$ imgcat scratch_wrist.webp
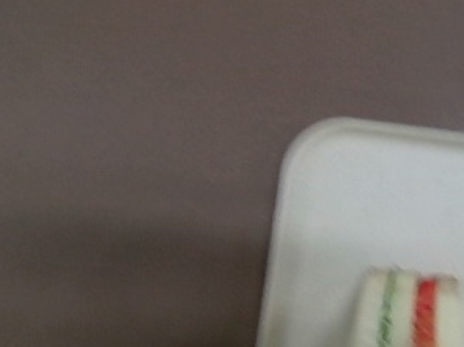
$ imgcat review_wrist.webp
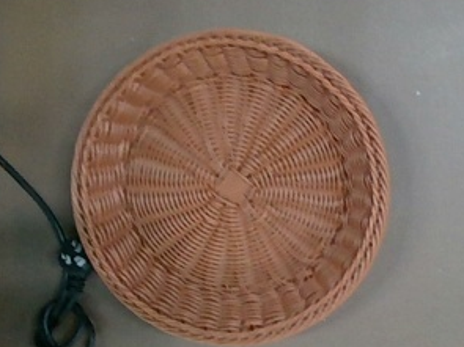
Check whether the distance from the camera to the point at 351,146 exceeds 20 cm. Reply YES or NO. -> YES
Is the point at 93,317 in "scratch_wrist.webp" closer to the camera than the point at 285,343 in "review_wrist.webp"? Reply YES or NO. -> YES
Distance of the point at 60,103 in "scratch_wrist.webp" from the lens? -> 37.5 cm
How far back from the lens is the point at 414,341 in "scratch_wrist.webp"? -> 28.9 cm
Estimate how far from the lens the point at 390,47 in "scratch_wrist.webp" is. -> 33.4 cm
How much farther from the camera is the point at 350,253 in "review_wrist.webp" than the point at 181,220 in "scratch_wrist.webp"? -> 20.9 cm
